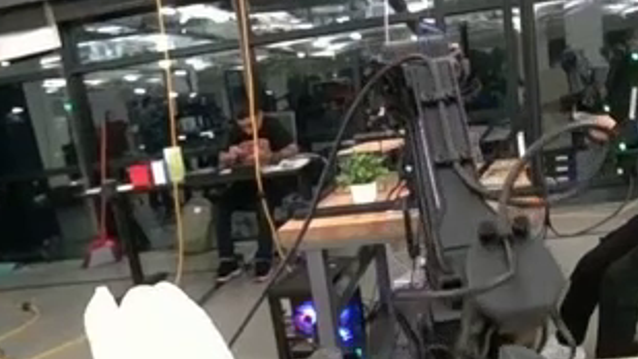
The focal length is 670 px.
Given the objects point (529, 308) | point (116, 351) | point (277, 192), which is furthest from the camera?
point (277, 192)

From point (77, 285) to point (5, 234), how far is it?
786mm

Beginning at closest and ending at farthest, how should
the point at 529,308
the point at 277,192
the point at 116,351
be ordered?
the point at 116,351 < the point at 529,308 < the point at 277,192

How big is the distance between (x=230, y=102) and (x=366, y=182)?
277.5 cm

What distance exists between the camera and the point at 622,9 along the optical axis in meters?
4.438

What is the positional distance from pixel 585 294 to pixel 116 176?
3.337 meters

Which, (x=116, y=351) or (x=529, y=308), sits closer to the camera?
(x=116, y=351)

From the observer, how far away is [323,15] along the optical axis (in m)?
4.746

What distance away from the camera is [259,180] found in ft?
13.688

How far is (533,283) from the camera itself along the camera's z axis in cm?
41.7

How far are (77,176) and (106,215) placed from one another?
368mm

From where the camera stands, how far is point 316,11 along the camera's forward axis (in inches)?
186.88

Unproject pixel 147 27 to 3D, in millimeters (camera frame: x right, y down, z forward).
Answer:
(-1187, -1043, 4927)

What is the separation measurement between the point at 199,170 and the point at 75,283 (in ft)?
4.607

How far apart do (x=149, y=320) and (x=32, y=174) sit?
17.779 ft

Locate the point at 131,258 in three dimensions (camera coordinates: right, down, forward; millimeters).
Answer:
(-1303, 564, 4727)

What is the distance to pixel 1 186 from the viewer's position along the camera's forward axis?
521.2 cm

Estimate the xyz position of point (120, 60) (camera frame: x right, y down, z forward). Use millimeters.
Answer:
(-1396, -824, 4983)

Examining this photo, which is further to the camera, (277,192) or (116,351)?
(277,192)

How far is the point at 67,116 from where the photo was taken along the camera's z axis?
5.098 meters

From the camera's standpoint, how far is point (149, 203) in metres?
4.785

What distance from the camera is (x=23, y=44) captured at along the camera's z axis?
5080mm
